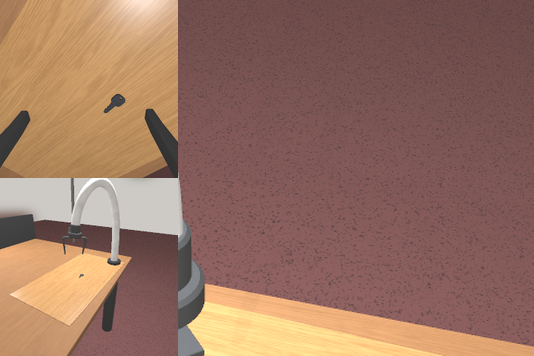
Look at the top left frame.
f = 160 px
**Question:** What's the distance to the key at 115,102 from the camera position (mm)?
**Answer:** It's 248 mm away.

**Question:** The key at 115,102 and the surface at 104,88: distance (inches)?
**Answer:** Around 1.2 in.

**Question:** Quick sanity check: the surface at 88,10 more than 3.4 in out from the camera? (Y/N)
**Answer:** Y

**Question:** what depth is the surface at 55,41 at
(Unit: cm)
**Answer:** Maybe 21.4 cm.

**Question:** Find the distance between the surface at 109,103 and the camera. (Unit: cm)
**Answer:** 25.3 cm or so.

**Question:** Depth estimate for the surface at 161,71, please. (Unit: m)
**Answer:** It's roughly 0.216 m from the lens.

